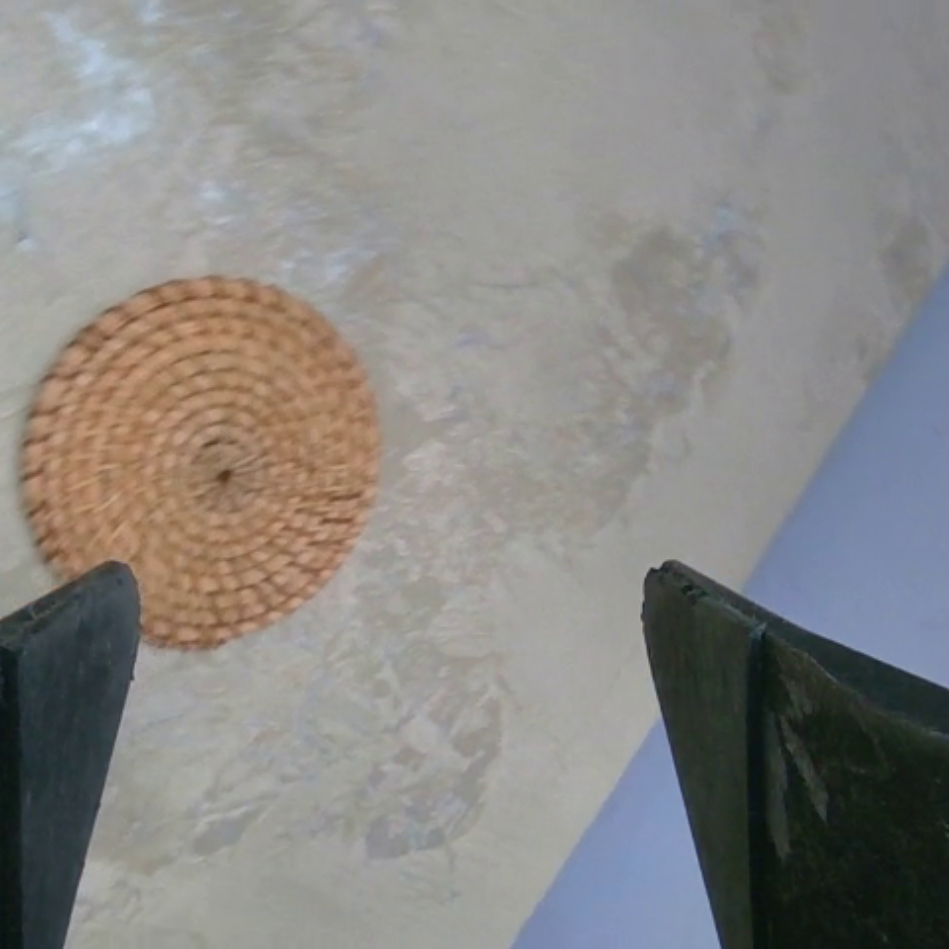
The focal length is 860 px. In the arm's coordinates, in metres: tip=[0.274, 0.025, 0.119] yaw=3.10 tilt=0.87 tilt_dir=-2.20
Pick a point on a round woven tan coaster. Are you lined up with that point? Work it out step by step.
Round woven tan coaster: at (200, 443)
Where the gripper would land if lowered vertically: (176, 473)
Error right in the picture ≈ 0.008 m
Error up in the picture ≈ 0.007 m
Picture right, in the arm's axes = (cos(yaw), sin(yaw)) = (cos(3.10), sin(3.10)) = (-0.999, 0.042)
Picture up, in the arm's axes = (-sin(yaw), cos(yaw)) = (-0.042, -0.999)
Move = error right × picture right + error up × picture up = 0.008 × (-0.999, 0.042) + 0.007 × (-0.042, -0.999) = (-0.008, -0.007) m
New position = tip + move = (0.274, 0.025) + (-0.008, -0.007) = (0.266, 0.018) m
Length of the move = √((-0.008)² + (-0.007)²) = 0.011 m
Lined up (within 0.02 m)? 0.011 < 0.02, so yes
